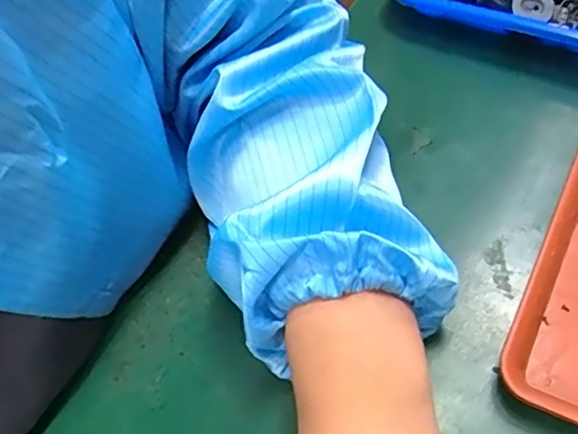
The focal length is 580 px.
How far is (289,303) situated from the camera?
25.5 cm

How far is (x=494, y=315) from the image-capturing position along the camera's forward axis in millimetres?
292

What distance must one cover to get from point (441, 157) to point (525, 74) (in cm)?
9.7

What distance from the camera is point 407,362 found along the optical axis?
0.24m

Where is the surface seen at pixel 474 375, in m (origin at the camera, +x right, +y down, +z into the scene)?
(0.093, 0.080, 0.279)

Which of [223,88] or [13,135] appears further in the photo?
[223,88]

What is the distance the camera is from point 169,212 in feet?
1.10

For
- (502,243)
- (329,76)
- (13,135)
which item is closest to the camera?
(13,135)

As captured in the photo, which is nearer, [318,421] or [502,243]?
[318,421]

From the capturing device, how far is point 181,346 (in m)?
0.32

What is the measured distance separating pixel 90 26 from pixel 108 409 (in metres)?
0.18

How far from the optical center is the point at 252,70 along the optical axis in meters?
0.29

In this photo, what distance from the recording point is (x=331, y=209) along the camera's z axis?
0.832ft

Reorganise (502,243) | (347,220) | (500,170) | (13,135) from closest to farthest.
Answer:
(13,135) < (347,220) < (502,243) < (500,170)

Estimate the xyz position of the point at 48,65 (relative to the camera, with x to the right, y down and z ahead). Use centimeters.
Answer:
(-8.5, -5.5, 23.4)

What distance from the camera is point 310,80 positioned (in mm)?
283

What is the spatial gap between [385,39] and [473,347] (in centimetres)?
24.2

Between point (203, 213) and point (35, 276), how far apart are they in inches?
4.26

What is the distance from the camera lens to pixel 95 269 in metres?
0.30

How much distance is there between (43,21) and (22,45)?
0.01 metres

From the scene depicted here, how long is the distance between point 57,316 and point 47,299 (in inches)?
0.58

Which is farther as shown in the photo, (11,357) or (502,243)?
(502,243)

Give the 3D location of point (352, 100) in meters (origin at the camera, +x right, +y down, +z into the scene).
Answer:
(0.032, -0.057, 0.283)
